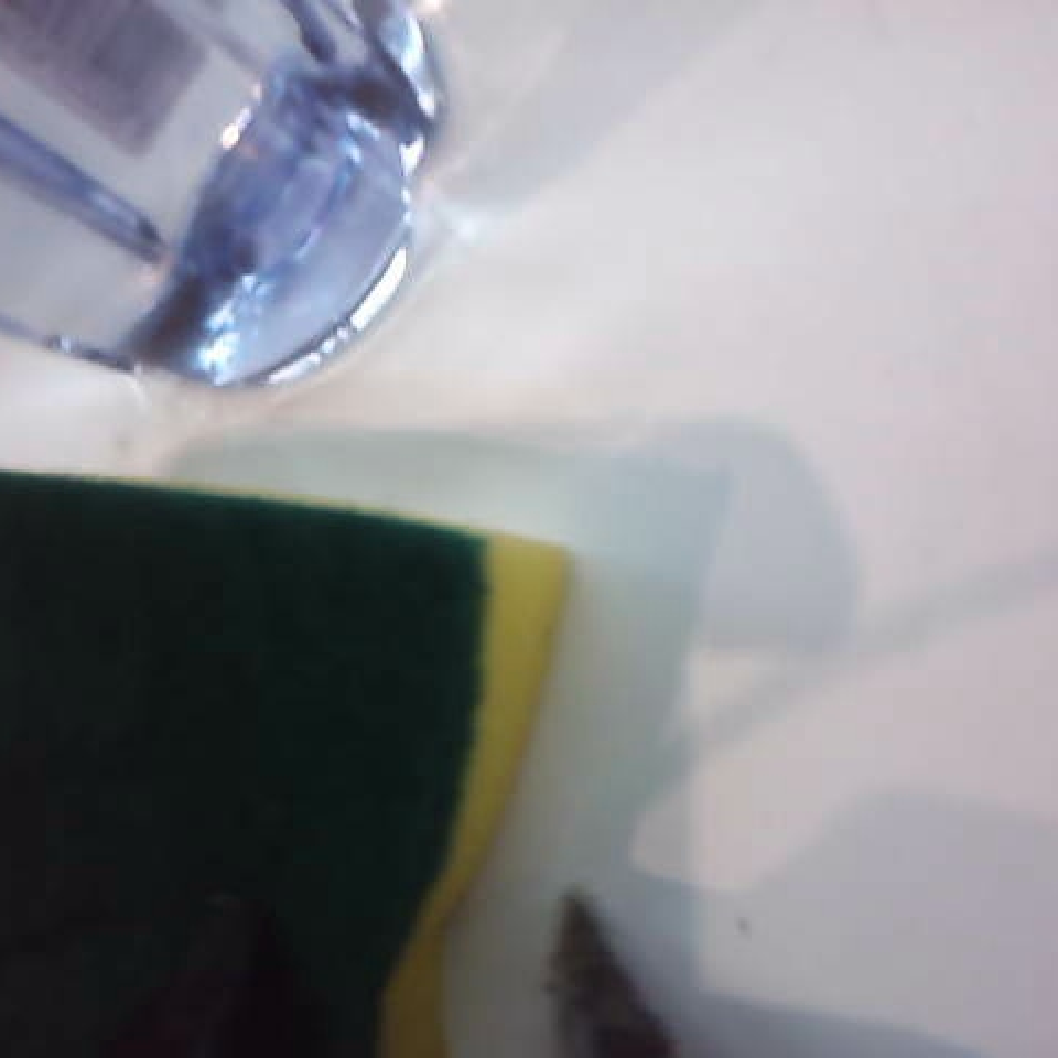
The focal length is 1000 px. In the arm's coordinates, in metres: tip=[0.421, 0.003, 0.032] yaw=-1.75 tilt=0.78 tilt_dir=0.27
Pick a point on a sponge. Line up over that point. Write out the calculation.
Sponge: at (175, 717)
Where the gripper would land: (423, 916)
Offset right in the picture ~ -0.024 m
Offset up in the picture ~ 0.018 m
Picture right, in the arm's axes = (cos(yaw), sin(yaw)) = (cos(-1.75), sin(-1.75)) = (-0.178, -0.984)
Picture up, in the arm's axes = (-sin(yaw), cos(yaw)) = (0.984, -0.178)
Move = offset right * picture right + offset up * picture up = -0.024 * (-0.178, -0.984) + 0.018 * (0.984, -0.178) = (0.022, 0.020) m
Goal = tip + move = (0.421, 0.003) + (0.022, 0.020) = (0.443, 0.023) m
Distance to move = sqrt(0.022**2 + 0.020**2) = 0.030 m
Lined up before moving (within 0.02 m)? 0.030 >= 0.02, so no
